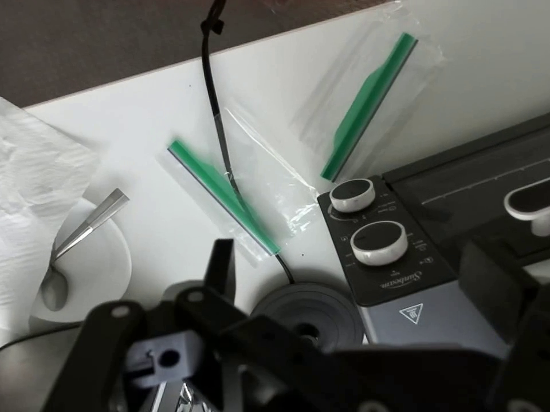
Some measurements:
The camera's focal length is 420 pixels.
the plate at <111, 269> camera depth - 492mm
the spoon at <88, 226> z-depth - 474mm
farthest of the point at <325, 54> and the point at <69, 86> - the point at <69, 86>
the point at <384, 165> → the point at <69, 86> length - 1117mm
